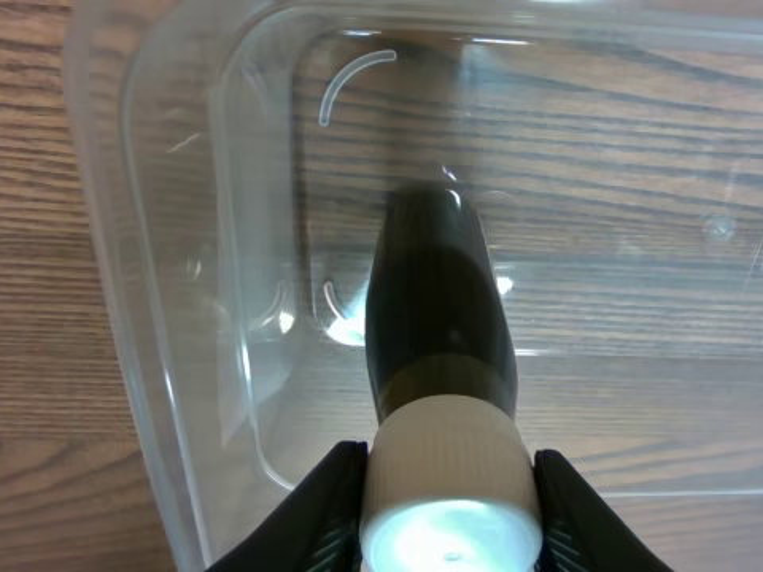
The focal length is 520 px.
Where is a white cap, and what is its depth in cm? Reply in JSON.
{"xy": [450, 521], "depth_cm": 7.5}
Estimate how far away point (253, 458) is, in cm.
22.1
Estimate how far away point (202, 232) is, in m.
0.173
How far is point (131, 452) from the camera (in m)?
0.214
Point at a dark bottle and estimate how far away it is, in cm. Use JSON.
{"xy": [436, 328], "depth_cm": 10.7}
